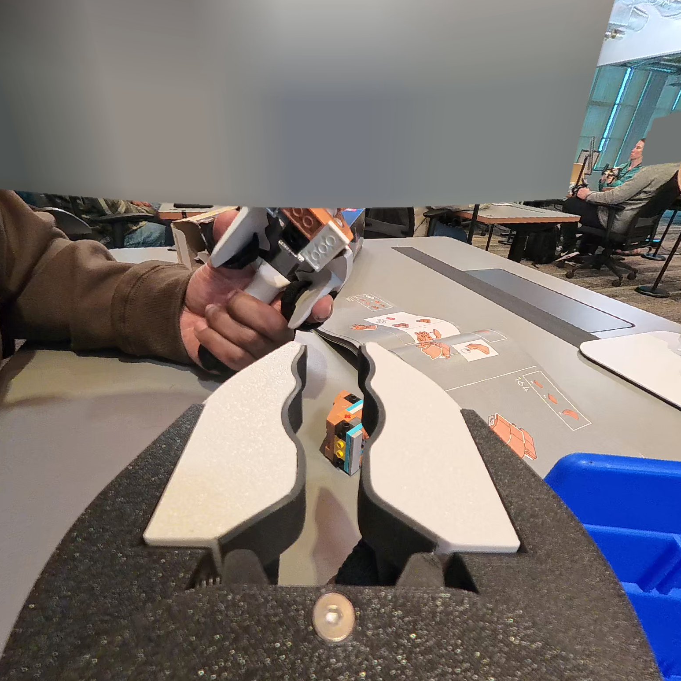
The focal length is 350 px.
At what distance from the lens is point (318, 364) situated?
341 millimetres

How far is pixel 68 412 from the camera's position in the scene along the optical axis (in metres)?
0.263

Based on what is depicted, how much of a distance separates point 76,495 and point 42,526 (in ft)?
0.070

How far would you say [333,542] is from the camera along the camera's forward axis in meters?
0.180

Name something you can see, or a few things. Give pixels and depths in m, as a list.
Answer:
- open instruction booklet (437, 344): 0.306 m
- blue bin (665, 586): 0.114 m
- brown sleeve (25, 266): 0.316 m
- grey table (48, 426): 0.247 m
- assembly (313, 230): 0.209 m

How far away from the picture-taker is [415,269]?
25.19 inches

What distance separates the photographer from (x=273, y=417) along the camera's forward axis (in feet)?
0.292

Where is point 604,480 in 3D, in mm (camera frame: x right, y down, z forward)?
(77, 41, 102)

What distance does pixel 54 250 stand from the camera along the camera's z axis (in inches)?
13.23

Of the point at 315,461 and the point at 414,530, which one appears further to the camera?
the point at 315,461

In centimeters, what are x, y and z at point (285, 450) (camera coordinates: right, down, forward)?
(-1.3, 2.5, 7.9)

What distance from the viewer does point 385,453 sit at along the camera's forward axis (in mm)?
79

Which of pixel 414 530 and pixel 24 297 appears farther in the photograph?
pixel 24 297

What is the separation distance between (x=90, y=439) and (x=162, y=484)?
8.74 inches

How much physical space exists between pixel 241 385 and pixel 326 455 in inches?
5.87

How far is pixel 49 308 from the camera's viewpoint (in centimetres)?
32.2

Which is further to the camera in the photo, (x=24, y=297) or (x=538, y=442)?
(x=24, y=297)
